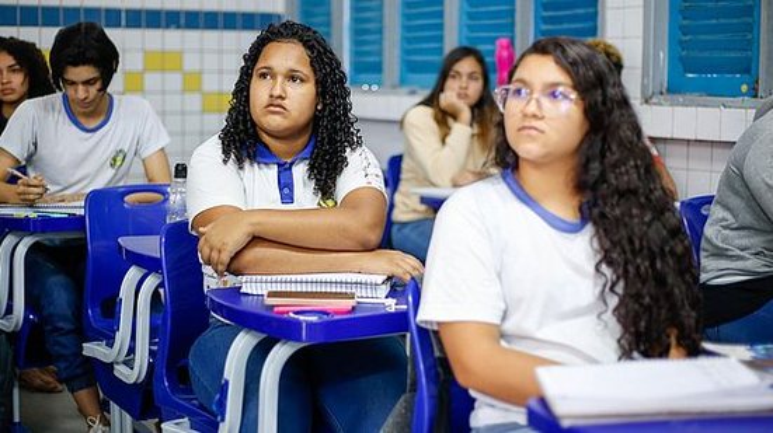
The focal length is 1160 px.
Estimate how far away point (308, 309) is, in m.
2.357
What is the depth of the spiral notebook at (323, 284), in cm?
252.5
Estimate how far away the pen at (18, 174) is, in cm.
423.8
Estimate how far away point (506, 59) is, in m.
5.910
